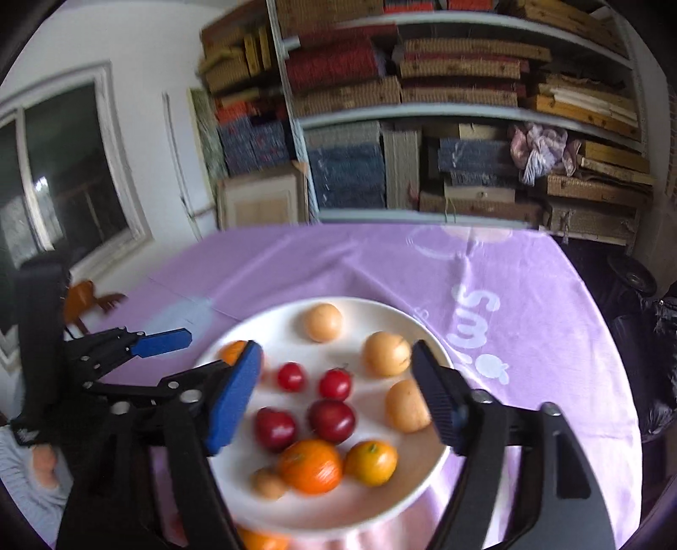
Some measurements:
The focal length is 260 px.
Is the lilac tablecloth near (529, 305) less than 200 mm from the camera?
No.
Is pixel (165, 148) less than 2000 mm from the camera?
Yes.
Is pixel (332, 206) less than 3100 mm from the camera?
Yes.
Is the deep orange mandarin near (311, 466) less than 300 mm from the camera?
Yes.
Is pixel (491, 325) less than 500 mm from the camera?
Yes.
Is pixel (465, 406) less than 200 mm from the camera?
Yes.
